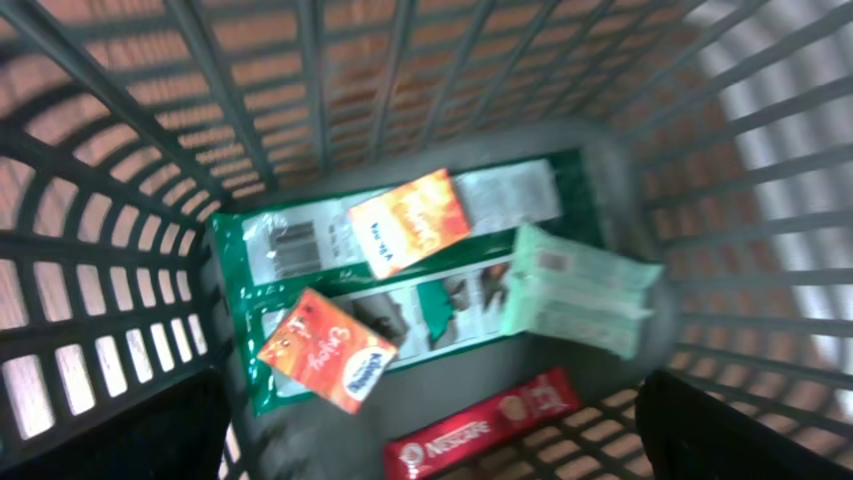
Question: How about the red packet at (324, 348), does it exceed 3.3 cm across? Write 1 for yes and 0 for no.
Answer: 1

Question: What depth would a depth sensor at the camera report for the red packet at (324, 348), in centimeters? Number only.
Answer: 27.6

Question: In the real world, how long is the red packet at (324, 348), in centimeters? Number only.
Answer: 7.2

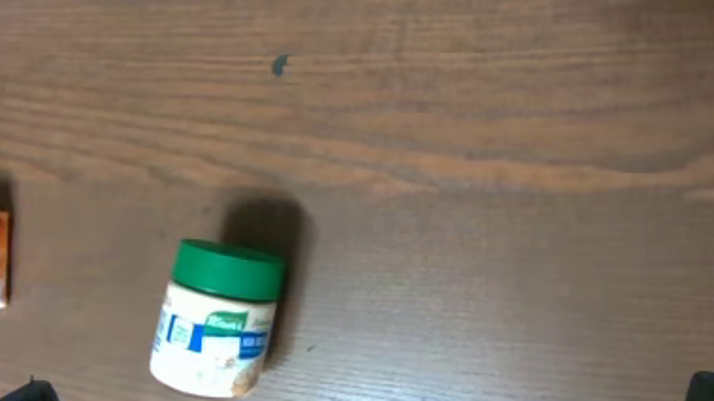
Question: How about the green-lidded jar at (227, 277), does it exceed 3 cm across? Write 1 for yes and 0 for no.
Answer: 1

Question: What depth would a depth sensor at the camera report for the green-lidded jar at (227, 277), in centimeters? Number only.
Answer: 35.0

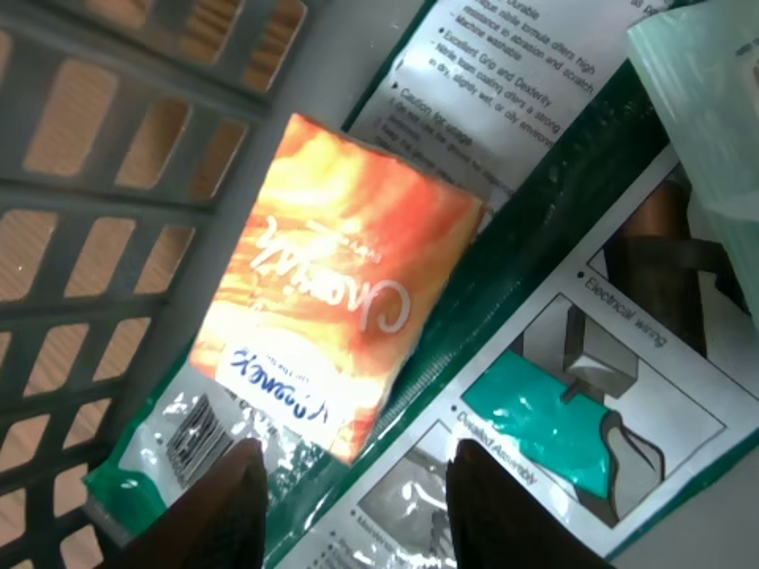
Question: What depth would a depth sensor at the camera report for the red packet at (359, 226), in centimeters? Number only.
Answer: 12.1

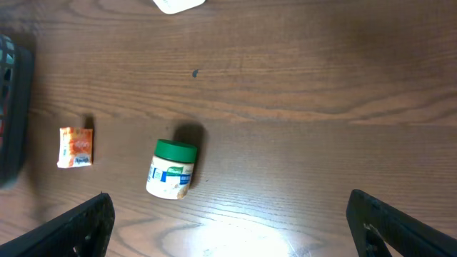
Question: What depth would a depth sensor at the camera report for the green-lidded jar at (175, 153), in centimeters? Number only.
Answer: 35.0

